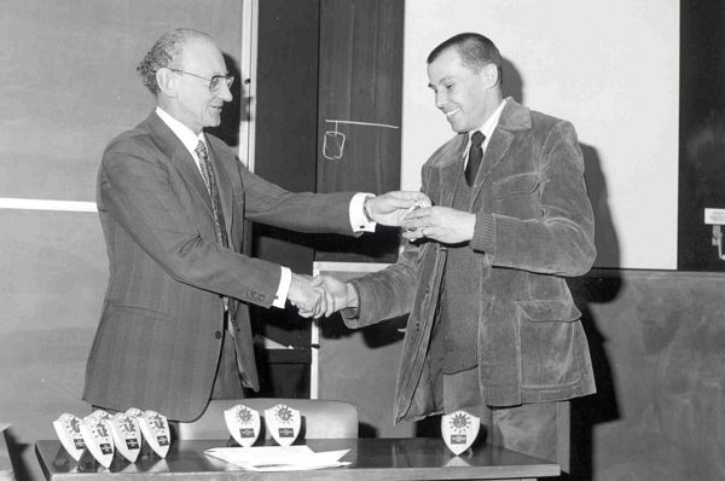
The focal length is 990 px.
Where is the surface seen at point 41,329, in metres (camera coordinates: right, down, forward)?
(-1.13, 0.31, 3.47)

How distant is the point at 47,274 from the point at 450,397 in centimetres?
151

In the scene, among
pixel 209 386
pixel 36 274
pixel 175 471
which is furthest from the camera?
pixel 36 274

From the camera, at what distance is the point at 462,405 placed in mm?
2971

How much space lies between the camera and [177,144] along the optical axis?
9.61 ft

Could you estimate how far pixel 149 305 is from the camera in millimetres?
2766

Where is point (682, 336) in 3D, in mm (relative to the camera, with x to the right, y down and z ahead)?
(1399, 421, 4316)

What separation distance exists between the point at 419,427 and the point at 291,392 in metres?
0.52

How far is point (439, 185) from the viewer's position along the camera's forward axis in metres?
3.14

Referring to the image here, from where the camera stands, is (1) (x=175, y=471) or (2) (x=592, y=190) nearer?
(1) (x=175, y=471)

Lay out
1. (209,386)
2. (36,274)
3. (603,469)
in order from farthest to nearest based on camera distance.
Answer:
1. (603,469)
2. (36,274)
3. (209,386)

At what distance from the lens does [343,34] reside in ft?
13.1

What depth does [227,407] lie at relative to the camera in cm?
245

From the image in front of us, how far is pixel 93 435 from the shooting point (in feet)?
6.07

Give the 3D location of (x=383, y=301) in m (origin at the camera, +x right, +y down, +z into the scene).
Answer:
(0.07, 0.20, 3.18)

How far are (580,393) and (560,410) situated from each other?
11cm

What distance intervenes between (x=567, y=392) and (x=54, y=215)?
6.23 feet

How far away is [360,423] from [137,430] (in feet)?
6.75

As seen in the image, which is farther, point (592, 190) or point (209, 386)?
point (592, 190)

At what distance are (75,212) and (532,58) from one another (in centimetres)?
207

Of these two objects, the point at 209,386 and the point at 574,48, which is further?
the point at 574,48

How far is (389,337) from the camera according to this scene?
4.02 metres

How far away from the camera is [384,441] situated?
2.27m
